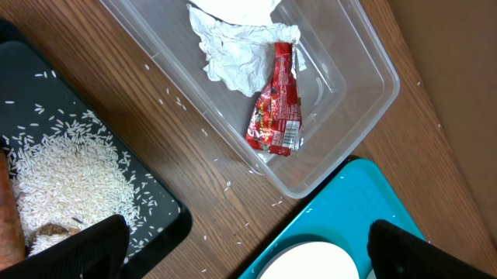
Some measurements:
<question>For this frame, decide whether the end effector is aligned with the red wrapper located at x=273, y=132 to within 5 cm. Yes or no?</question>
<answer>No.</answer>
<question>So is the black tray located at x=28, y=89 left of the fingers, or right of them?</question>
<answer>Left.</answer>
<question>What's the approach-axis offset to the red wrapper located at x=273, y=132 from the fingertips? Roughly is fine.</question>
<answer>Approximately 22 cm.</answer>
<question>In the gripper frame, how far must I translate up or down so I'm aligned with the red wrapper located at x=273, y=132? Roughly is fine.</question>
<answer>Down: 6 cm.</answer>
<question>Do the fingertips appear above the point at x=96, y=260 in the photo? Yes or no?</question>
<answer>Yes.</answer>
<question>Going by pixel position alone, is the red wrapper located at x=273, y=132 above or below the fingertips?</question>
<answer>Above.</answer>
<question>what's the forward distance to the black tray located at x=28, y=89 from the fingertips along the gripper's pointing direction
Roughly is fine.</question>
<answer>Approximately 17 cm.</answer>
